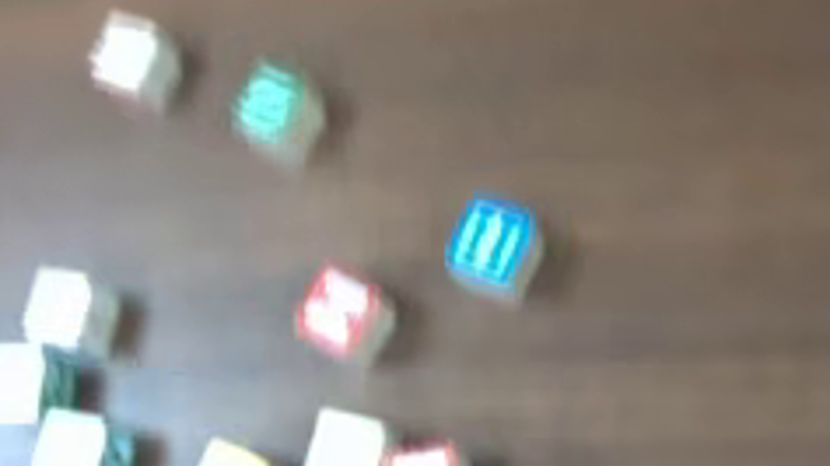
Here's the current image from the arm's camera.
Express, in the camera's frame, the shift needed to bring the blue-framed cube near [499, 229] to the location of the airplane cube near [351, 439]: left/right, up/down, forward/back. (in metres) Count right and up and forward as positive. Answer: -0.06, -0.09, -0.01
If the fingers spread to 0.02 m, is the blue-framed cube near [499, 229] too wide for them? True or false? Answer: true
